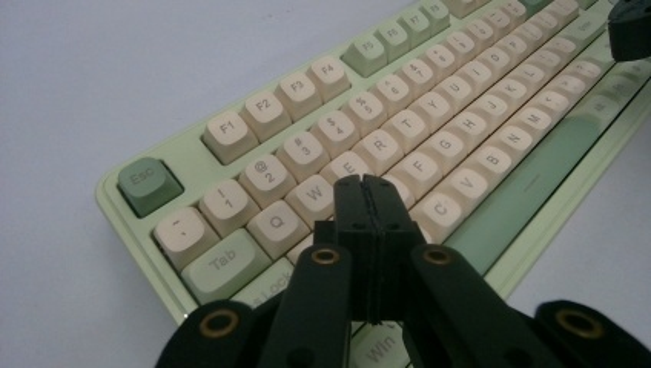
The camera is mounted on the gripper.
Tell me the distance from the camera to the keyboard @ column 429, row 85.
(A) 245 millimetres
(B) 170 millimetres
(B) 170 millimetres
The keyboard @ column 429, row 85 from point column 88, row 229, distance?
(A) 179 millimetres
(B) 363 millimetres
(A) 179 millimetres
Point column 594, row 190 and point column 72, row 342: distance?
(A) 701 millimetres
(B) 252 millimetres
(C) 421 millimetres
(B) 252 millimetres
